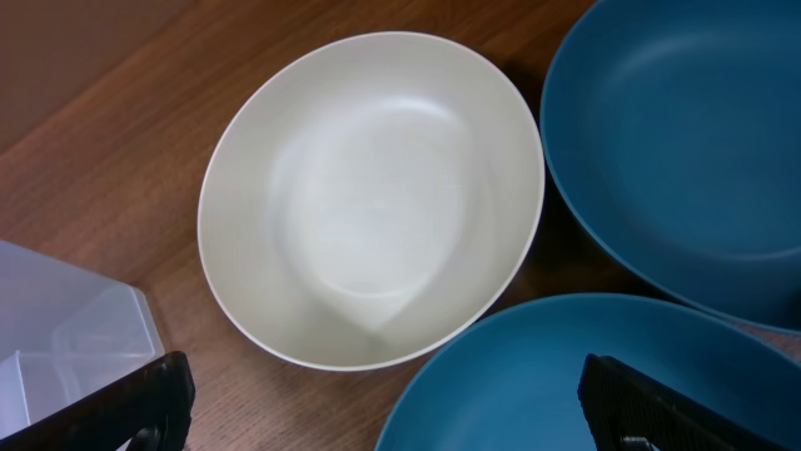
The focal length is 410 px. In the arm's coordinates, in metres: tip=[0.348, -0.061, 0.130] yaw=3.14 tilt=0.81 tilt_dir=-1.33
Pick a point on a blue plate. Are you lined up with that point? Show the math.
Blue plate: at (671, 112)
Where the gripper would land if lowered straight down: (451, 373)
Gap right in the image ≈ 0.133 m
Gap up in the image ≈ 0.146 m
Image right, in the arm's axes = (cos(yaw), sin(yaw)) = (cos(3.14), sin(3.14)) = (-1.000, 0.002)
Image up, in the arm's axes = (-sin(yaw), cos(yaw)) = (-0.002, -1.000)
Move = gap right * image right + gap up * image up = 0.133 * (-1.000, 0.002) + 0.146 * (-0.002, -1.000) = (-0.133, -0.146) m
New position = tip + move = (0.348, -0.061) + (-0.133, -0.146) = (0.215, -0.207) m
Distance to move = sqrt((-0.133)^2 + (-0.146)^2) = 0.197 m
Lined up (within 0.02 m)? 0.197 >= 0.02, so no
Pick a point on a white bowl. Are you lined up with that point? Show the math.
White bowl: at (373, 183)
Where the gripper would land if lowered straight down: (451, 373)
Gap right in the image ≈ -0.053 m
Gap up in the image ≈ 0.121 m
Image right, in the arm's axes = (cos(yaw), sin(yaw)) = (cos(3.14), sin(3.14)) = (-1.000, 0.002)
Image up, in the arm's axes = (-sin(yaw), cos(yaw)) = (-0.002, -1.000)
Move = gap right * image right + gap up * image up = -0.053 * (-1.000, 0.002) + 0.121 * (-0.002, -1.000) = (0.053, -0.121) m
New position = tip + move = (0.348, -0.061) + (0.053, -0.121) = (0.401, -0.182) m
Distance to move = sqrt(0.053^2 + (-0.121)^2) = 0.132 m
Lined up (within 0.02 m)? 0.132 >= 0.02, so no
